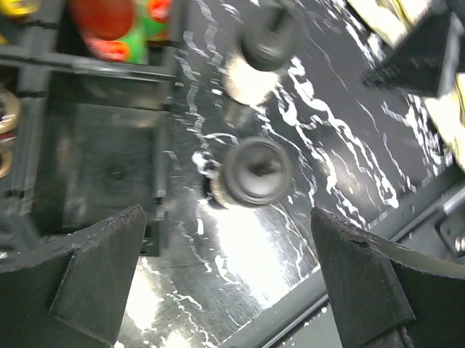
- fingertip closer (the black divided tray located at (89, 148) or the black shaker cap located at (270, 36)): The black shaker cap
